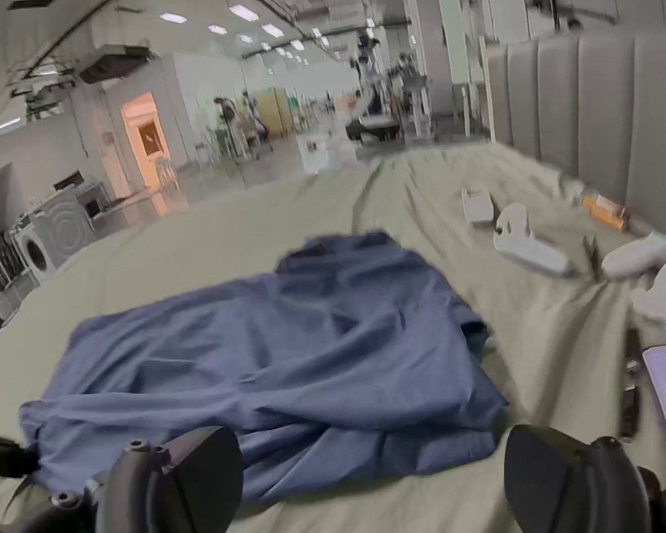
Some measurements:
measured depth of the surface at (430,469) (meters) = 0.17
the surface at (565,224) depth (from camera) (meters) = 0.33
distance from camera to the surface at (428,212) (meters) = 0.45
depth to the surface at (513,262) (meters) = 0.30
true distance the surface at (565,224) to the surface at (513,262) (meters) = 0.13
